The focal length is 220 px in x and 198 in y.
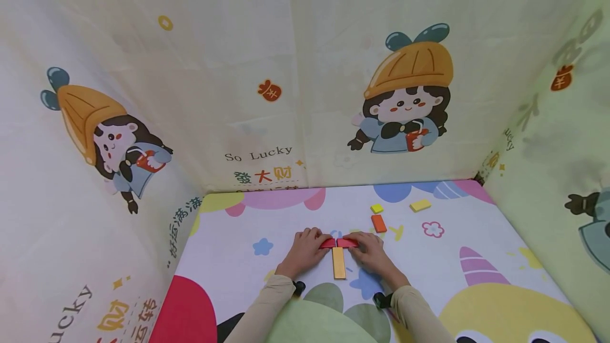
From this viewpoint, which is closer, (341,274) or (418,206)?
(341,274)

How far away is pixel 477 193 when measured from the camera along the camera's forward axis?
0.734m

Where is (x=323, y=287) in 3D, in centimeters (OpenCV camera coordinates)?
(4.5, 33.7, 57.3)

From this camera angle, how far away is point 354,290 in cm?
56.1

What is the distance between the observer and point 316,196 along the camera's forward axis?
78.6 cm

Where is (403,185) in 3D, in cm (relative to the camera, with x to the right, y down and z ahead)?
(35.2, 5.8, 79.4)

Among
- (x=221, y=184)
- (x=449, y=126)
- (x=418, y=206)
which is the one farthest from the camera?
(x=221, y=184)

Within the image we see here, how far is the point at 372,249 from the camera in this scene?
1.855ft

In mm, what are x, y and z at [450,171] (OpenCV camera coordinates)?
(497, 2, 757)

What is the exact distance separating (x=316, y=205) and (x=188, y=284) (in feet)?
1.455

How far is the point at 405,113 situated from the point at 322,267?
520mm

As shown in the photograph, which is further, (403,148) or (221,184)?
(221,184)

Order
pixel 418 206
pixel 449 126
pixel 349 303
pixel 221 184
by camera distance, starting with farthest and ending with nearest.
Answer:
pixel 221 184
pixel 418 206
pixel 449 126
pixel 349 303

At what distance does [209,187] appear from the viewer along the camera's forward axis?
835 millimetres

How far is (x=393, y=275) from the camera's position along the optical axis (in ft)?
1.690

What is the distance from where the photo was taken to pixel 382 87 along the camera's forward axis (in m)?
0.553

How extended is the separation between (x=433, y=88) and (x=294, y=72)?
1.165 feet

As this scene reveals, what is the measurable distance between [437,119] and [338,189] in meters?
0.393

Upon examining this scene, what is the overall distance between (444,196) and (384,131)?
336mm

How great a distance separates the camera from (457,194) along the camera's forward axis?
2.422 feet

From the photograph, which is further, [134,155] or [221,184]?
[221,184]

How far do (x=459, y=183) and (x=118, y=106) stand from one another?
1075mm

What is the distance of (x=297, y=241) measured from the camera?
0.627 m
